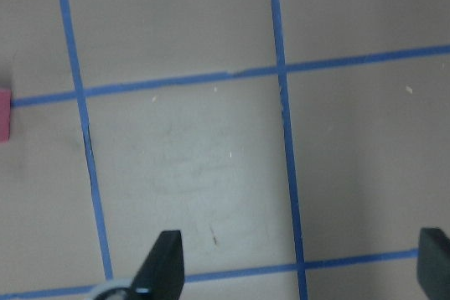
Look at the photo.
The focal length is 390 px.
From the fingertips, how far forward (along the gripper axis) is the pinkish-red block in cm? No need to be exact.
30 cm
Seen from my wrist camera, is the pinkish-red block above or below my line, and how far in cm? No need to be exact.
Up 3 cm
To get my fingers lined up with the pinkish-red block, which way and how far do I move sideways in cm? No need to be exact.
Left 33 cm
